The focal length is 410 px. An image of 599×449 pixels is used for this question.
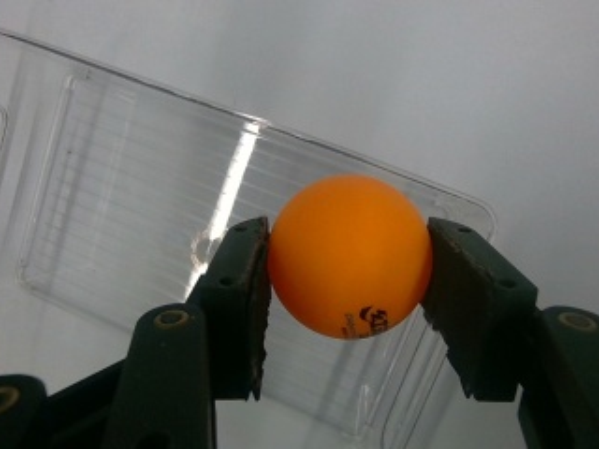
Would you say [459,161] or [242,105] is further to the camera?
[242,105]

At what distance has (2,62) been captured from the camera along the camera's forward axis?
0.28 metres

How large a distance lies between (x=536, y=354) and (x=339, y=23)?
0.21 m

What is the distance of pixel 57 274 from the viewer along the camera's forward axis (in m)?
0.28

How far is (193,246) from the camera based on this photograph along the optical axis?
255 mm

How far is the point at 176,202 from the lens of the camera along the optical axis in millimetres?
255

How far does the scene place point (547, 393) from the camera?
0.200 feet

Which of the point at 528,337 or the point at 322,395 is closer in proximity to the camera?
the point at 528,337

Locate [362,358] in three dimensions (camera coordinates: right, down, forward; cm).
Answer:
(3.7, 7.9, 23.9)

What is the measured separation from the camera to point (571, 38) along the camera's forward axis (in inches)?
7.85

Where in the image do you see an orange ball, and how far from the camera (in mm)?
[349,255], 74 mm

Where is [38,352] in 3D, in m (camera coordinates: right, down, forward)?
(-0.185, 0.091, 0.291)

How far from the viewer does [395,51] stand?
219mm

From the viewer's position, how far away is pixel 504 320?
0.225 feet

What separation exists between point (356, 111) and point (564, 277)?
0.470 ft

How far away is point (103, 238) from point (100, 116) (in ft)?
0.26

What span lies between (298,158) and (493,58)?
0.12m

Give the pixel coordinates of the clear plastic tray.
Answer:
(85, 197)

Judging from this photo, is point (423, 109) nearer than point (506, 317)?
No
